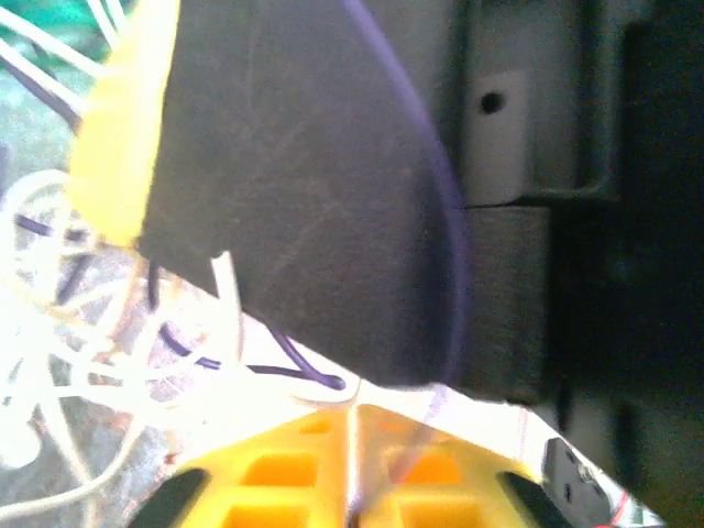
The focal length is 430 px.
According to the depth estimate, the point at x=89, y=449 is 0.133 m from the camera.
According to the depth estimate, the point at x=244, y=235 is 0.046 m from the camera.
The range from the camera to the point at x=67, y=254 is 0.158 m.
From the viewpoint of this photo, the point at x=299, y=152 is 0.045 m away.
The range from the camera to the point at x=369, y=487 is 0.060 m.
